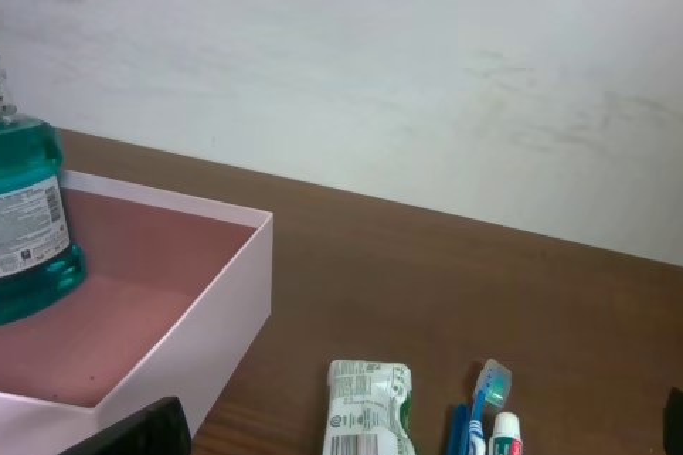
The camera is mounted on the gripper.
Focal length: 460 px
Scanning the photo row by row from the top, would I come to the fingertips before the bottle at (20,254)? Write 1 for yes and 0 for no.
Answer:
0.
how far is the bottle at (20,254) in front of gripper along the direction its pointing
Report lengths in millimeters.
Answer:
207 mm along the approach axis.
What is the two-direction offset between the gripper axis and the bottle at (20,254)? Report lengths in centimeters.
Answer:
To center the bottle at (20,254) on the tool axis, the gripper moves 26.5 cm to the left and 5.8 cm down.
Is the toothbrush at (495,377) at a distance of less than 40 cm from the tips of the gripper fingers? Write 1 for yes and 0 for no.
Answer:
1
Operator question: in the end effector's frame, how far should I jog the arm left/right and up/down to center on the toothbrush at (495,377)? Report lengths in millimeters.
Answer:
Shift 63 mm to the right and 156 mm down.
